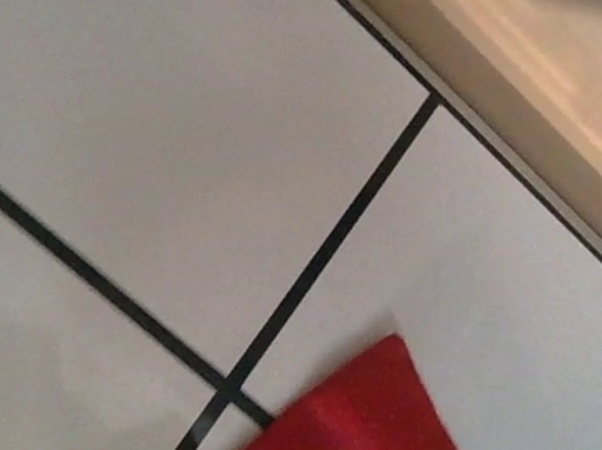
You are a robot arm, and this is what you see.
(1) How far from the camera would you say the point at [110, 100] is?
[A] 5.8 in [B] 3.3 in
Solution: [A] 5.8 in
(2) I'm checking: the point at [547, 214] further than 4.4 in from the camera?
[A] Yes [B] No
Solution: [A] Yes
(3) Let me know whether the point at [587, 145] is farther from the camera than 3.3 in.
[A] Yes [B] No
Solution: [A] Yes
